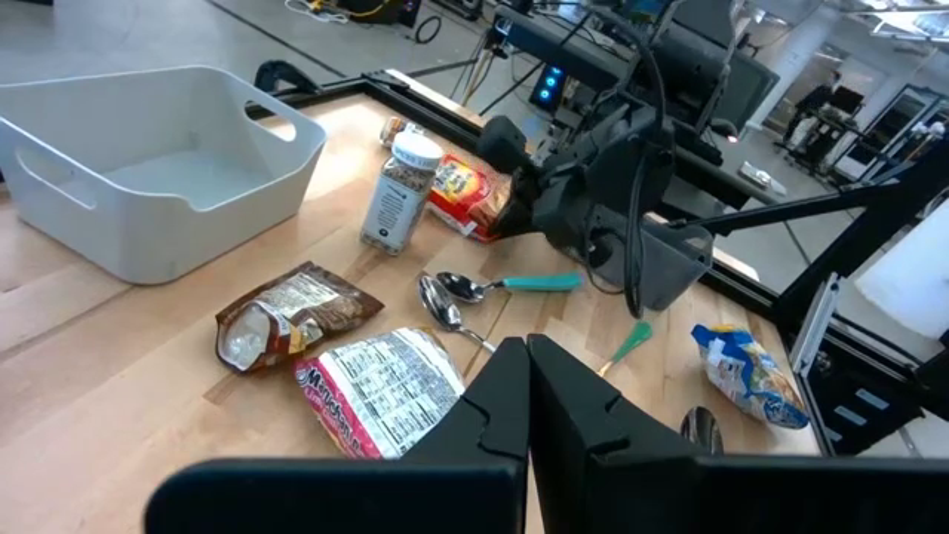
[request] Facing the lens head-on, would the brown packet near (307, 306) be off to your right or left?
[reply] right
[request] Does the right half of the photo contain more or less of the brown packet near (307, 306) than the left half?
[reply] less
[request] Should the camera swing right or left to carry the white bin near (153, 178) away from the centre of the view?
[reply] right
